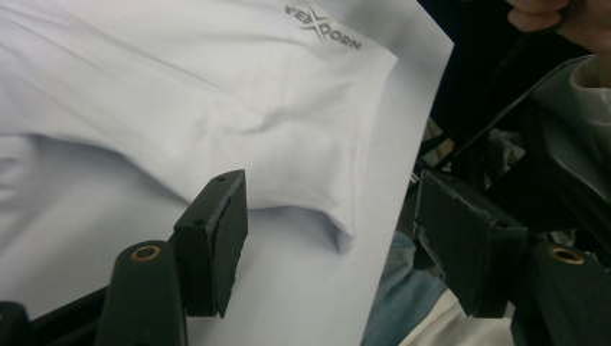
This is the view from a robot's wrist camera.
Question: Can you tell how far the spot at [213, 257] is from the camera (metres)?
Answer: 0.068

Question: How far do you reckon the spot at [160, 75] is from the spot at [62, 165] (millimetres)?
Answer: 60

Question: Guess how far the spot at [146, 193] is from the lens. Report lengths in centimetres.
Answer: 12.8

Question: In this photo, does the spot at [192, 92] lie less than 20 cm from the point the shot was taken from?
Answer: Yes.

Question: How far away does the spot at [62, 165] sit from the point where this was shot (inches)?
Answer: 4.5

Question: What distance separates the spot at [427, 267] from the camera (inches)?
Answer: 12.7

